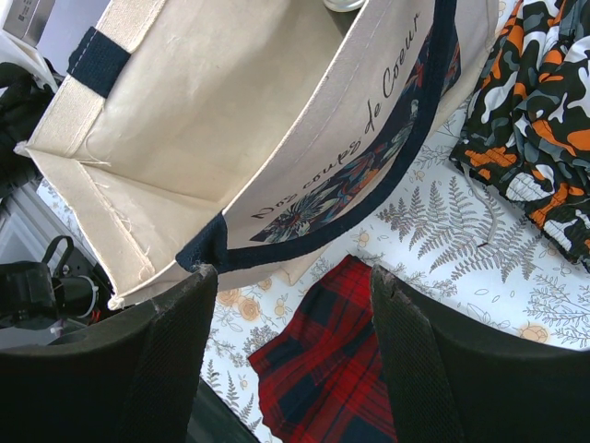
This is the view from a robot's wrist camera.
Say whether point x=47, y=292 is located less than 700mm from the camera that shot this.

Yes

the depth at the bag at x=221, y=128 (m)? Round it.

0.38m

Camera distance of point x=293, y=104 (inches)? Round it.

17in

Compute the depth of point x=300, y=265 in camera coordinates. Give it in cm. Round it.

44cm

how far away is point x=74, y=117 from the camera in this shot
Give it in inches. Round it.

11in

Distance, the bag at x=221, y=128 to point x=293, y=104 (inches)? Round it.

4in

